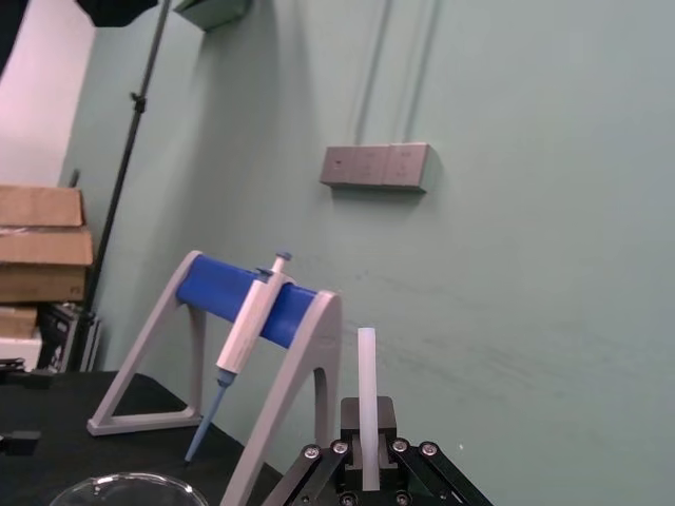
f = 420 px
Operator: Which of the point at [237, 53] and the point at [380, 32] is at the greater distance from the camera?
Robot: The point at [237, 53].
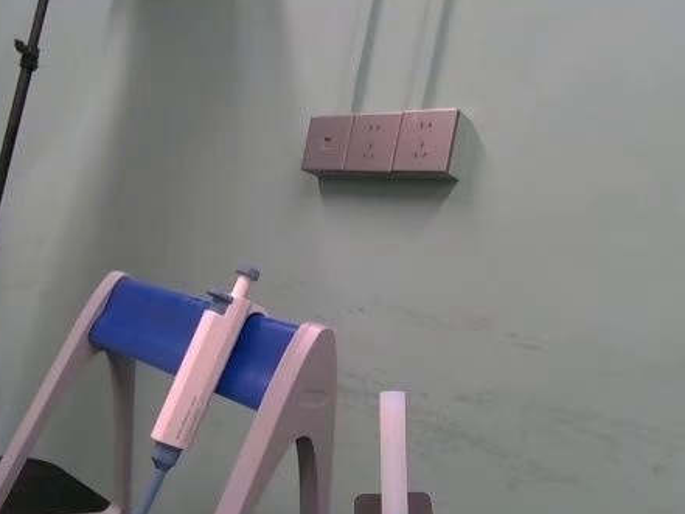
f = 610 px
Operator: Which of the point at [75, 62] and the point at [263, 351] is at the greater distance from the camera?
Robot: The point at [75, 62].
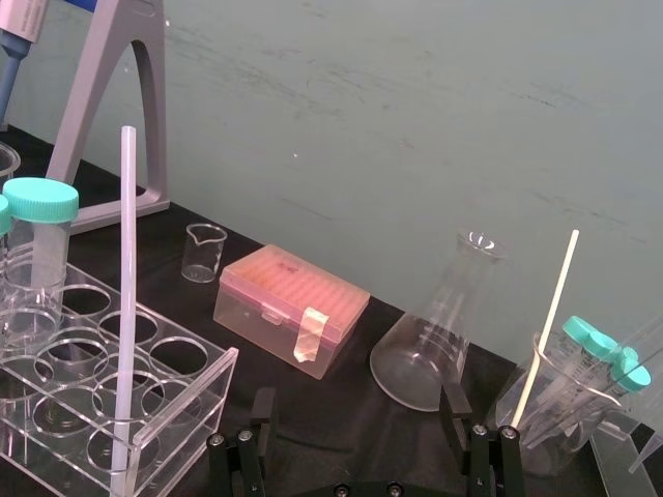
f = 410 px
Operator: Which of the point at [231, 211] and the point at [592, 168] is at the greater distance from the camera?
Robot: The point at [231, 211].
